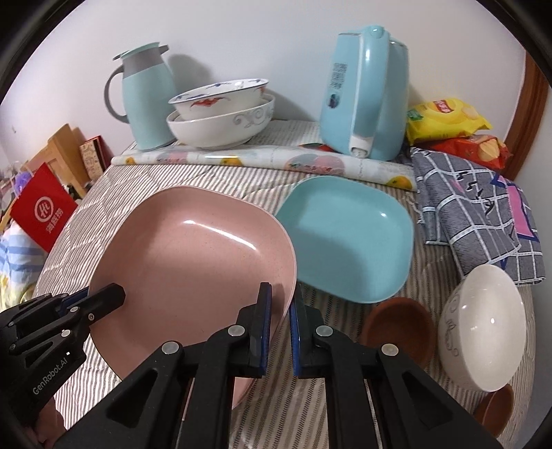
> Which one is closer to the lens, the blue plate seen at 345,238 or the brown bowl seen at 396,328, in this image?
The brown bowl
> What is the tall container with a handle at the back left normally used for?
Holding and pouring drinks
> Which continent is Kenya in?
Kenya is in Africa.
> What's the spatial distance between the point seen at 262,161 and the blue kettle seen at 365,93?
~16.8 cm
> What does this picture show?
A black gripper is at a table with a patterned cloth that holds a large pink dish, a light blue plate, bowls, pitchers and a folded patterned cloth.
